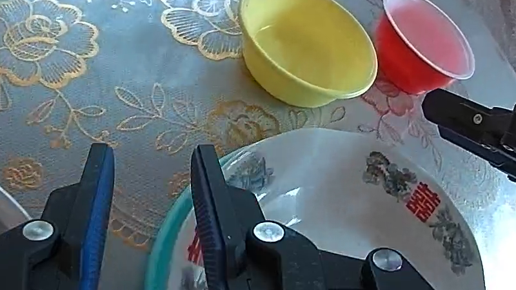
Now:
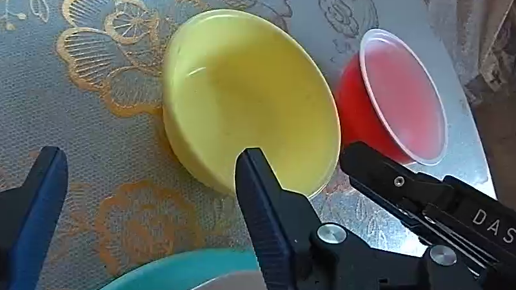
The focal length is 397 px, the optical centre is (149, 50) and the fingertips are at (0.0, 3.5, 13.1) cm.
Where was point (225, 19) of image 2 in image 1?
out of view
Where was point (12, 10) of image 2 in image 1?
[125, 0]
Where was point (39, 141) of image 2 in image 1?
[158, 76]
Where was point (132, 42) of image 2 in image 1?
[213, 15]
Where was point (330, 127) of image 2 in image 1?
[367, 51]
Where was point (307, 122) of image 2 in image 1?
[351, 53]
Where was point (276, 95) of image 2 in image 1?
[325, 37]
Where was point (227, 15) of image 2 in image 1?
out of view
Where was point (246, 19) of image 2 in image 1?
out of view
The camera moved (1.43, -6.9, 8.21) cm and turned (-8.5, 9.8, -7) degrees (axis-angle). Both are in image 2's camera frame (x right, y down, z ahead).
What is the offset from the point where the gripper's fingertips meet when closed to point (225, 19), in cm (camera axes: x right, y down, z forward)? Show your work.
In image 1: out of view, so can't triangulate
Depth by eye ~ 22.5 cm
Right of the camera = (x - centre x) * depth / focal length = (225 - 149) * 22.5 / 397 = 4.3 cm
Down from the camera = (y - centre y) * depth / focal length = (19 - 50) * 22.5 / 397 = -1.8 cm
From the fingertips = (right, down, depth) - fingertips = (4.3, -1.8, 22.5) - (0.0, 3.5, 13.1) = (4.3, -5.3, 9.4) cm
If I closed now, would that point be between the fingertips? no
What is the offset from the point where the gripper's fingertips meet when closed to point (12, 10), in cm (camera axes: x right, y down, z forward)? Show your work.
In image 1: (125, 0)
Lens distortion: small
Without the rotation = (125, 0) rotated by (8.5, -9.8, 7) degrees = (64, -70)
Shift in y = -70 - 10 = -80 px
Pixels from centre = -70 - 50 = -120 px
Depth = (focal length * move down - pixels from centre * move ahead) / shift = (397 * (-6.9) - (-120) * 8.21) / (-80) = (-2739.3 - (-985.2)) / (-80) = -1754.1 / (-80) = 21.9 cm
Right of the camera ~ -8.0 cm
Down from the camera ~ -2.3 cm
From the fingertips = (right, down, depth) - fingertips = (-8.0, -2.3, 21.9) - (0.0, 3.5, 13.1) = (-8.0, -5.8, 8.8) cm
If I closed now, would that point be between the fingertips? no
